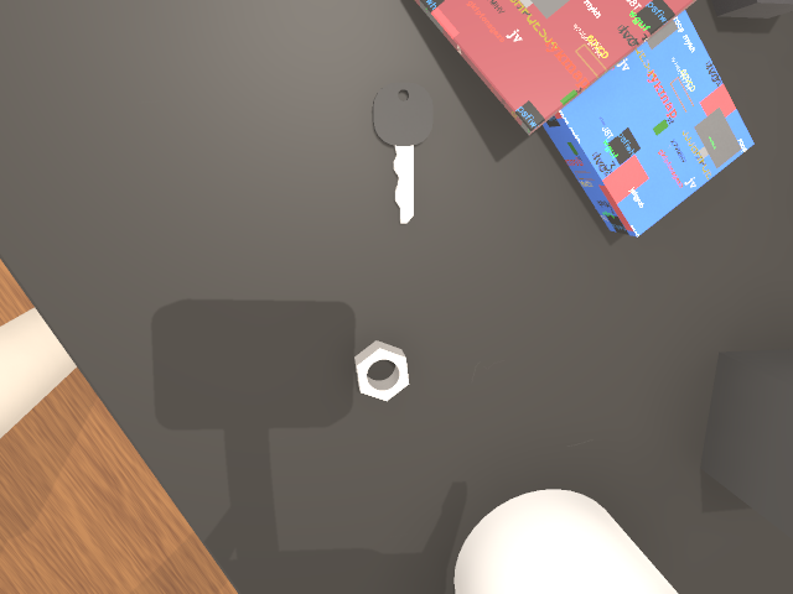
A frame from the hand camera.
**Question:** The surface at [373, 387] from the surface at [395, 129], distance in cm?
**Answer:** 10 cm

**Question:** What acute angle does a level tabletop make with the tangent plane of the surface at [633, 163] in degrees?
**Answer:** 0 degrees

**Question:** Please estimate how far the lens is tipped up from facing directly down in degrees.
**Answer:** 17 degrees

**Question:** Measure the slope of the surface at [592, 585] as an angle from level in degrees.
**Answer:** 90 degrees

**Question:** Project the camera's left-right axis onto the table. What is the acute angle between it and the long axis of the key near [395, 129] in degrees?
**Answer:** 89 degrees

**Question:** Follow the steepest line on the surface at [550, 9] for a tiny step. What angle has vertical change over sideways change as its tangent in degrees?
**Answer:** 21 degrees

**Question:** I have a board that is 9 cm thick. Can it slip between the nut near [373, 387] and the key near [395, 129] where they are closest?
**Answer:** no

